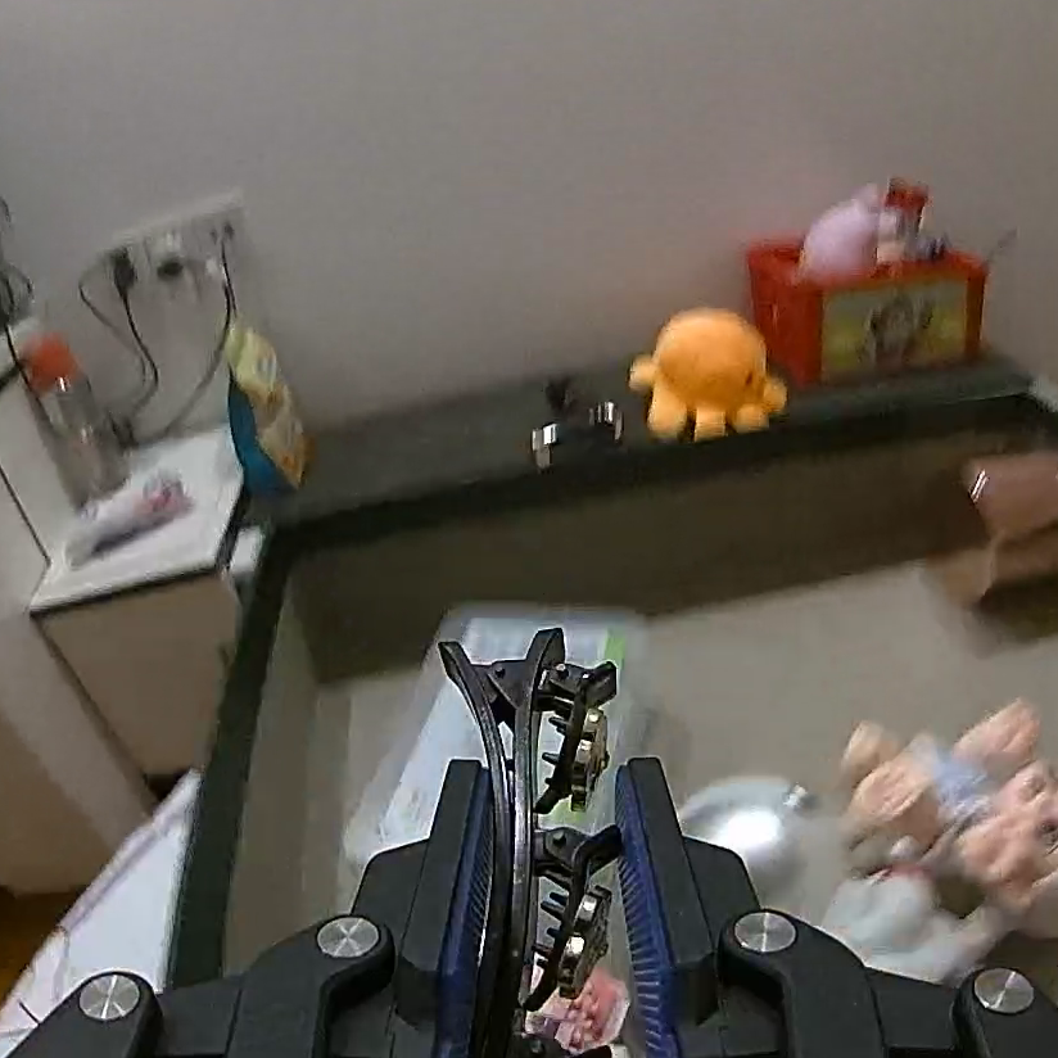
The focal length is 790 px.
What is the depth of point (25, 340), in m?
0.944
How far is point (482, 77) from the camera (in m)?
0.935
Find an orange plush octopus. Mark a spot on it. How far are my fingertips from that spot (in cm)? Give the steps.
Where the fingertips would meet: pixel (543, 786), depth ≈ 13.1 cm
Orange plush octopus: pixel (709, 371), depth ≈ 93.2 cm
Forward = object depth - fingertip depth = 93.2 - 13.1 = 80.1 cm
Right of the fingertips ≈ 20.1 cm
Down from the fingertips ≈ -29.0 cm
Distance = √(forward² + right² + down²) = √(80.1² + 20.1² + (-29.0)²) = 87.5 cm
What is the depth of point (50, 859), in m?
0.955
